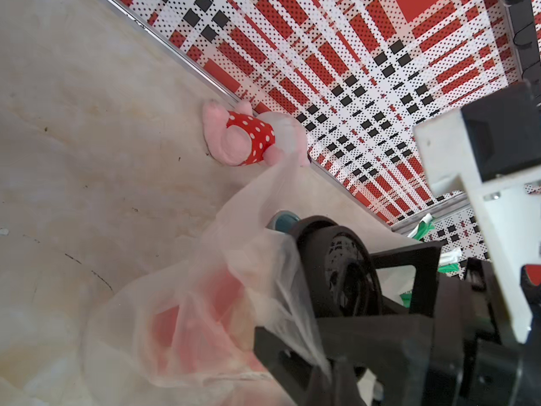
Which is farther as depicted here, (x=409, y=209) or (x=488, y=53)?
(x=409, y=209)

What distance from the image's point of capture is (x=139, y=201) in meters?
0.35

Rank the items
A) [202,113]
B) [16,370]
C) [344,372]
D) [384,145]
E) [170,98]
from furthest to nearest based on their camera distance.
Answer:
[384,145] → [202,113] → [170,98] → [16,370] → [344,372]

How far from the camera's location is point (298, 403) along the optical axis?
0.12 m

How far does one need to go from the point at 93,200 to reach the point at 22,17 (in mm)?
191

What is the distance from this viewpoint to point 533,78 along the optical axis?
0.45 meters

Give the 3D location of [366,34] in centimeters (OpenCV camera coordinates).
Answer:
(16.8, -27.5, 49.1)

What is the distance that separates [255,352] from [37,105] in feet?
1.04

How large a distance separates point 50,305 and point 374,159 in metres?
0.66

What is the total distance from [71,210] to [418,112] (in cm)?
61.1

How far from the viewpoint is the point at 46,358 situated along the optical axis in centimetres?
25.2

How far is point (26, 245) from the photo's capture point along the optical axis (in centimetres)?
27.5

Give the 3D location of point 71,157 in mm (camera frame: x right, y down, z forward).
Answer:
(-186, -41, 328)

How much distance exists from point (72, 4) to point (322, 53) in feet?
1.14

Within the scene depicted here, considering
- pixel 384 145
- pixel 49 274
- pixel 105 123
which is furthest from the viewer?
pixel 384 145

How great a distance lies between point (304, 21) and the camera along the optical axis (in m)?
0.49

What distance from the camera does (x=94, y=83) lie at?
380mm

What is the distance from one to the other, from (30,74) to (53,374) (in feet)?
0.85

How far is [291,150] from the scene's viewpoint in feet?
1.56

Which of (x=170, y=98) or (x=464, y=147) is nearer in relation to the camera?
(x=464, y=147)

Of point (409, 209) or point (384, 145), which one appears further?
point (409, 209)

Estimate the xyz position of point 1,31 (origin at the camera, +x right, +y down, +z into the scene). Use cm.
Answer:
(-24.5, -15.0, 33.7)

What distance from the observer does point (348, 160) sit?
729 mm
